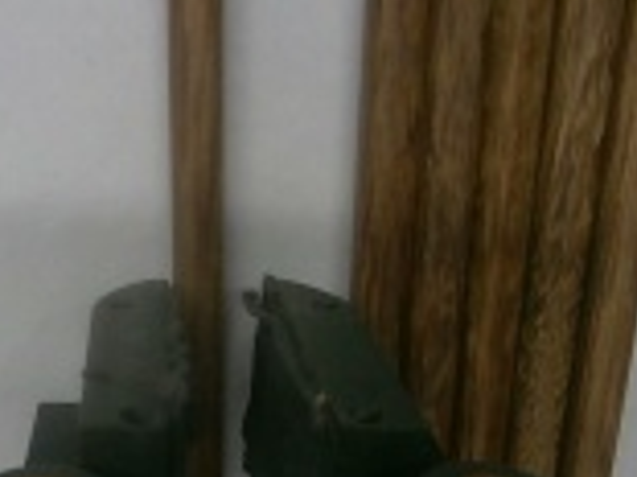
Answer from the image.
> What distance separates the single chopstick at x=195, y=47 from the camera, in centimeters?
10.7 cm.
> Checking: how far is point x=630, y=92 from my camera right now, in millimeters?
110 mm.
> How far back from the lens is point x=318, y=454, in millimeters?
73 mm.
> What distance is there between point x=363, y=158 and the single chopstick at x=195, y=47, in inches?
0.9 in.
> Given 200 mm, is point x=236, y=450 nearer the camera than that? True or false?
True.
